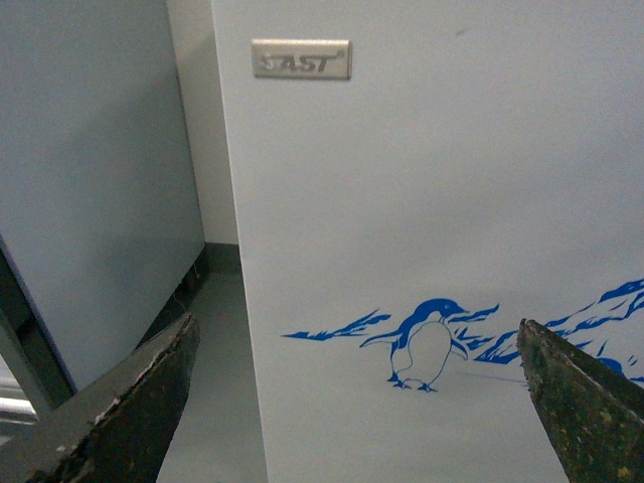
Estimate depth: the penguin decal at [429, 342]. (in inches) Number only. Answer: 15.1
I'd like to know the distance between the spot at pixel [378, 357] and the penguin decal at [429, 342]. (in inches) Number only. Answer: 2.1
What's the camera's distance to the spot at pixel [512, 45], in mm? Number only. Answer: 251
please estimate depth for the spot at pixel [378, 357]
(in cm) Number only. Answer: 40.5
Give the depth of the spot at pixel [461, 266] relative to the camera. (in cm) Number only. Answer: 33.6
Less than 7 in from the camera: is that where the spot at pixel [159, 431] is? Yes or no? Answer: Yes
